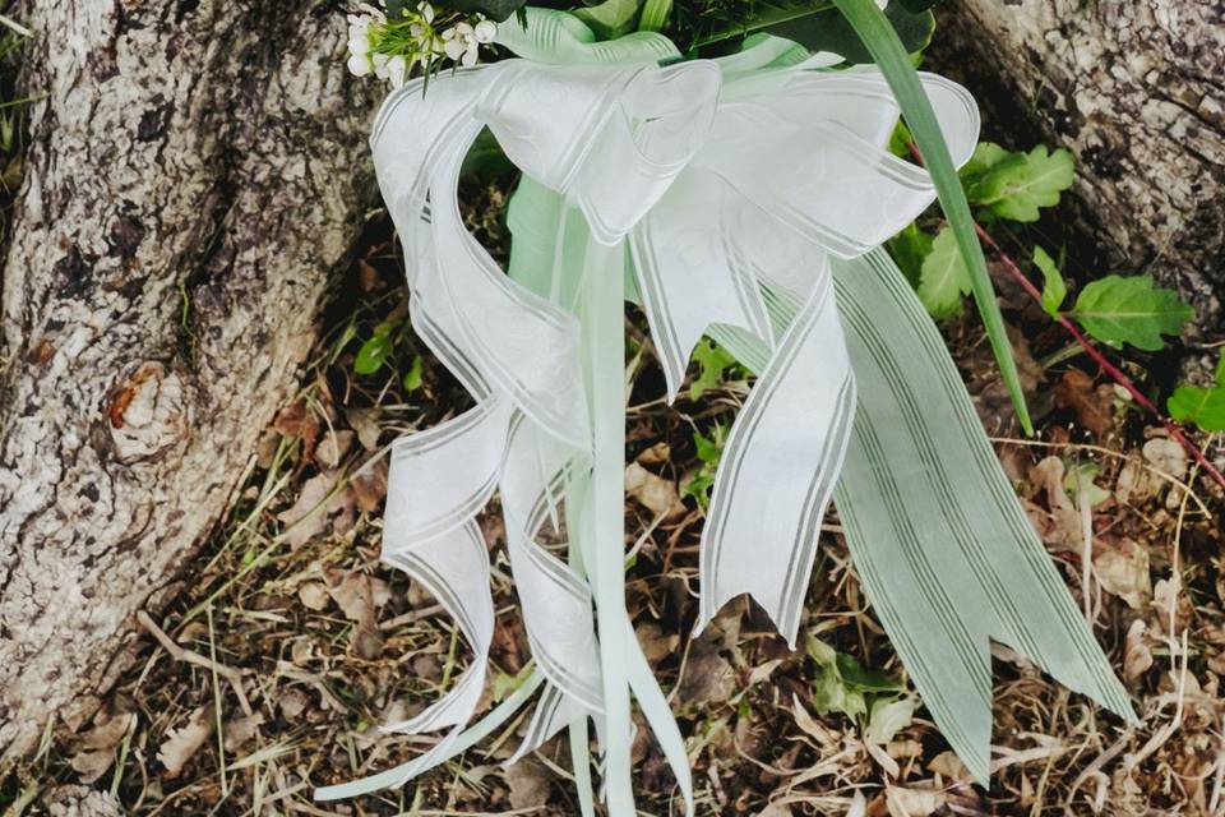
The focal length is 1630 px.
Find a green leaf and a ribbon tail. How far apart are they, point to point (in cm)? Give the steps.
Green leaf: at (1131, 312), depth ~ 70.4 cm
Ribbon tail: at (946, 522), depth ~ 67.1 cm
Offset in the image plane ~ 12.4 cm
Depth offset = 70.4 - 67.1 = 3.3 cm
Total distance = sqrt(offset in the image plane**2 + depth offset**2) = sqrt(12.4**2 + 3.3**2) = 12.8 cm
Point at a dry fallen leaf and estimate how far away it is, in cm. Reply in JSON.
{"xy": [1057, 504], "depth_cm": 74.1}
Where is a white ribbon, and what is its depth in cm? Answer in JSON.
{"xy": [696, 267], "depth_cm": 60.6}
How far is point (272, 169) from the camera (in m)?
0.684
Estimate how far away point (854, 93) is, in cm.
58.1
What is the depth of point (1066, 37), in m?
0.668
